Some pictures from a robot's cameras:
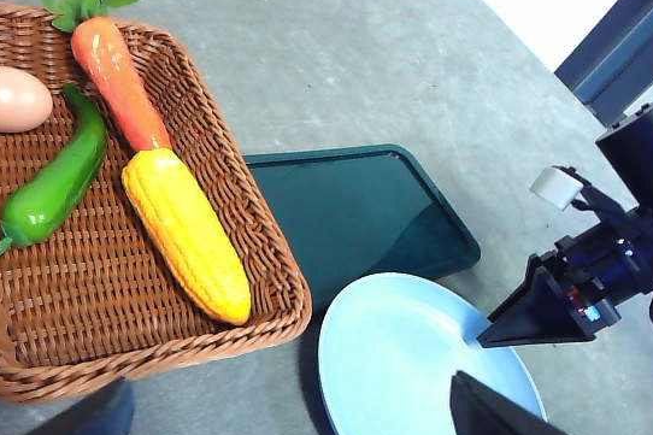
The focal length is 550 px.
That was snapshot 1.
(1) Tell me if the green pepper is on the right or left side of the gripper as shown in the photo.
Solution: Left
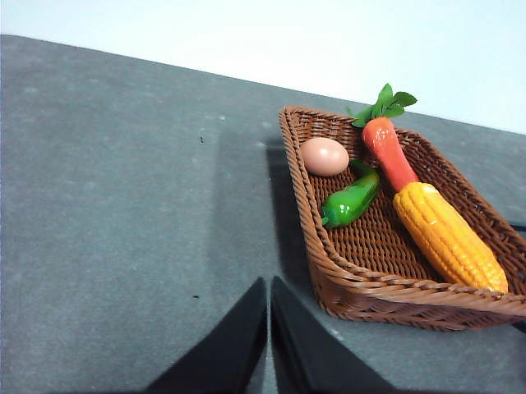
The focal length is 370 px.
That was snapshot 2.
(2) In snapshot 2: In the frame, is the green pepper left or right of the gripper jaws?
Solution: Right
